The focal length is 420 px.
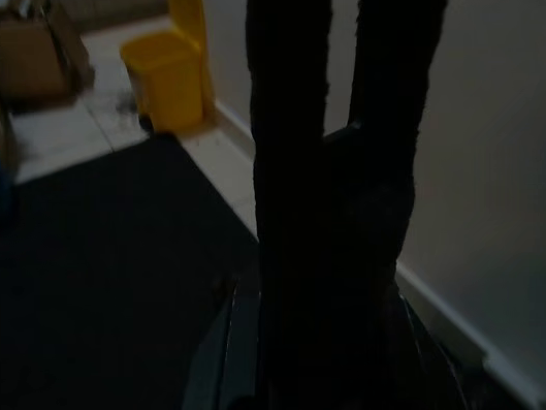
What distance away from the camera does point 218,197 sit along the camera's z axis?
110.4 centimetres

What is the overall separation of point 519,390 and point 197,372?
797 mm

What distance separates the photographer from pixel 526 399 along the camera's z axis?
2.242ft

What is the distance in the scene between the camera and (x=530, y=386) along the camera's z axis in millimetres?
684

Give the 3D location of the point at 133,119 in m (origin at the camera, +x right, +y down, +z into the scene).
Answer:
(-0.458, -0.282, 1.360)

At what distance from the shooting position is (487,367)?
731 mm

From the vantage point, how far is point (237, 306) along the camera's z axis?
3.14 inches

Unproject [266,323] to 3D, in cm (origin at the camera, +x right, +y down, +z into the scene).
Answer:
(-0.1, 2.0, 7.0)

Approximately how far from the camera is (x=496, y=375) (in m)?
0.72

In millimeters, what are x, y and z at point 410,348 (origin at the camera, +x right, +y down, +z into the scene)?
(24, 25, 73)

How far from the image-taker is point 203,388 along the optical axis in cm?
6.7

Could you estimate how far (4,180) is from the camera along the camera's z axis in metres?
1.03

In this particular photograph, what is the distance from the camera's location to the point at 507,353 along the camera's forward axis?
0.70 m
